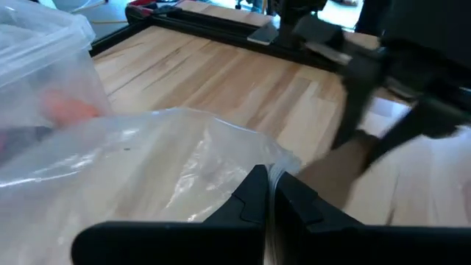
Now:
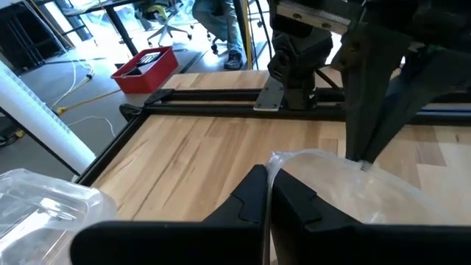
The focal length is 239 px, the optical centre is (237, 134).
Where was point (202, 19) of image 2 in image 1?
out of view
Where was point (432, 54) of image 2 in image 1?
moved
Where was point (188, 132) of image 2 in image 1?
[183, 46]
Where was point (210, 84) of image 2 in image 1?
[219, 14]
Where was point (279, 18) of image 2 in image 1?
moved
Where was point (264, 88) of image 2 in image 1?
[264, 27]
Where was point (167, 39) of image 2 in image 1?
out of view
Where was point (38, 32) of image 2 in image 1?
out of view
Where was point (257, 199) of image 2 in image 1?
on the gripper
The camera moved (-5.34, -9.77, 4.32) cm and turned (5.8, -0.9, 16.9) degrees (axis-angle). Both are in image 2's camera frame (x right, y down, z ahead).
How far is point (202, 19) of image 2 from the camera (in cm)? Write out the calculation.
In image 1: out of view, so can't triangulate
Estimated depth ≈ 228.2 cm
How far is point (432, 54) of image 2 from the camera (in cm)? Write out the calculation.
In image 1: it moved, so can't triangulate
Estimated depth ≈ 13.4 cm
